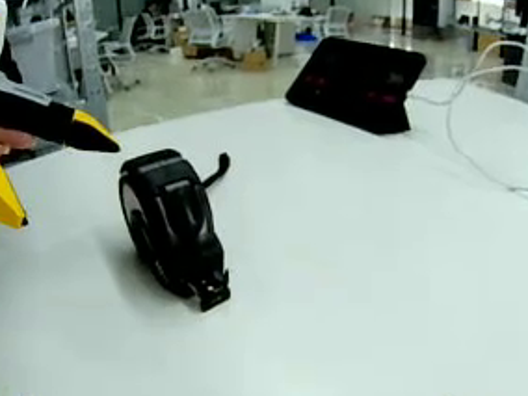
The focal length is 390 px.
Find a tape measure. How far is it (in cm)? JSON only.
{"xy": [171, 218], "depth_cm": 24.6}
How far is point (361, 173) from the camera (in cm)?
40.6
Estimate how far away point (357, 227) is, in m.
0.322
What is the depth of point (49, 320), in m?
0.246
